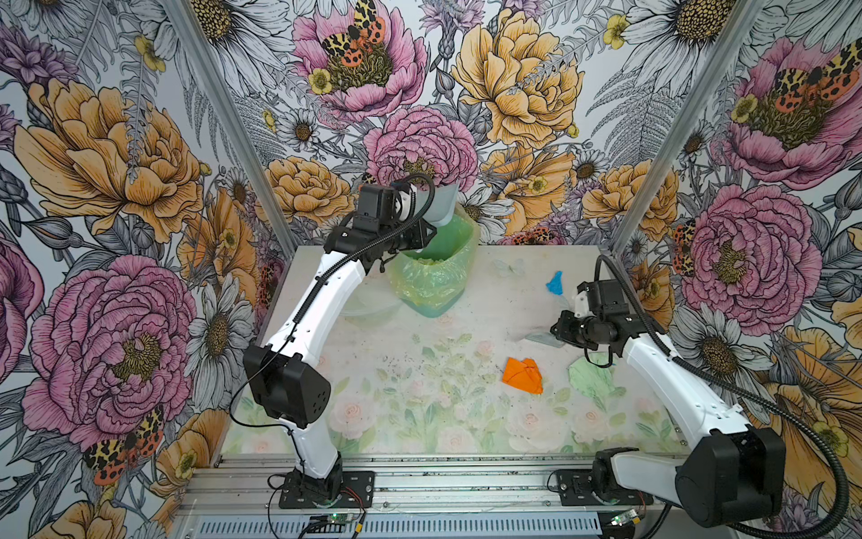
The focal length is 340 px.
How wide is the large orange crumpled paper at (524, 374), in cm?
10.4
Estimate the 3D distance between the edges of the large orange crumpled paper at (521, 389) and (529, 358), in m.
0.093
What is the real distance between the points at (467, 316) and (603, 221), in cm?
60.2
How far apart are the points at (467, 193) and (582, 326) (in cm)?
57.5
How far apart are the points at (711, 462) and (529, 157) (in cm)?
83.9
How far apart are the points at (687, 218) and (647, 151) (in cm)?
23.1
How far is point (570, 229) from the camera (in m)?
1.224
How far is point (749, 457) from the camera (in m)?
0.443
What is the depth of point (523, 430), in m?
0.844
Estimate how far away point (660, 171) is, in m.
1.016
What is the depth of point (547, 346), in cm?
88.9
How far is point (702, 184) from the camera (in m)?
0.882
